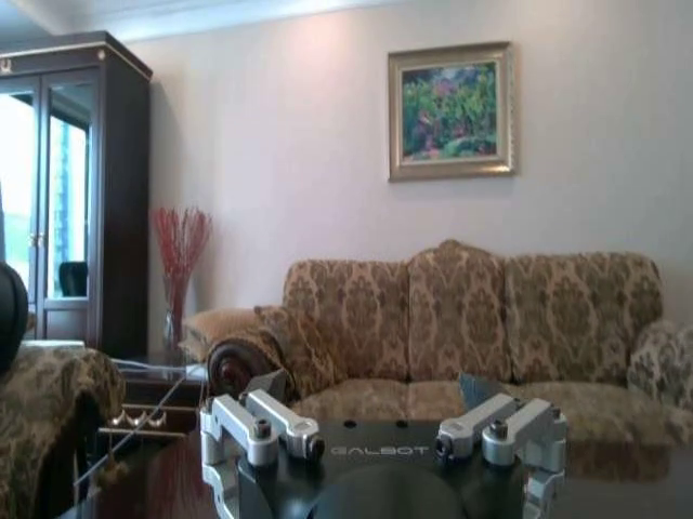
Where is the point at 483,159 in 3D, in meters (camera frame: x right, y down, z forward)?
(0.851, -0.508, 2.237)

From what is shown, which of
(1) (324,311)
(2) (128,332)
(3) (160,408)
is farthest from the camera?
(2) (128,332)

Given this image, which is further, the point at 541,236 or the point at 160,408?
the point at 541,236

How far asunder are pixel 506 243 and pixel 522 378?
26.96 inches

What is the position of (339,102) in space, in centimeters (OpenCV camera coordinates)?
(-7.3, -84.0, 240.6)

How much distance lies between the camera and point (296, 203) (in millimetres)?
2418

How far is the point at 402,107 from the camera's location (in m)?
2.316

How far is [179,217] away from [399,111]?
1662 millimetres

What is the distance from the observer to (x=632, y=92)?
2109 mm

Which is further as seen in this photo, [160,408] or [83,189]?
[83,189]

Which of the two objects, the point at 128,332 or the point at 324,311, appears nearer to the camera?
the point at 324,311

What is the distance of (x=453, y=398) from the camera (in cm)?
145.4

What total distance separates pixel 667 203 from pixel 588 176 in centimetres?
44.1

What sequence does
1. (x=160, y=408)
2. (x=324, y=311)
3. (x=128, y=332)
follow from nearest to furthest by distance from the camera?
(x=160, y=408) → (x=324, y=311) → (x=128, y=332)

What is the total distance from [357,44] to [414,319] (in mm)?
1467

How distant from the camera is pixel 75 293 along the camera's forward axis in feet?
7.338

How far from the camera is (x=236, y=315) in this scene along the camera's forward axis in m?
2.062

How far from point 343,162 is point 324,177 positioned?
153 mm

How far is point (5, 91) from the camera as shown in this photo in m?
2.341

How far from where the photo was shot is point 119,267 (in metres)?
2.318

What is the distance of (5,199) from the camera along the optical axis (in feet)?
7.681

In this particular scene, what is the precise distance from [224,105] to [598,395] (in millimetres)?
2578

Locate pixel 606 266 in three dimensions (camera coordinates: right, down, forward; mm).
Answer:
(1336, 5, 1812)
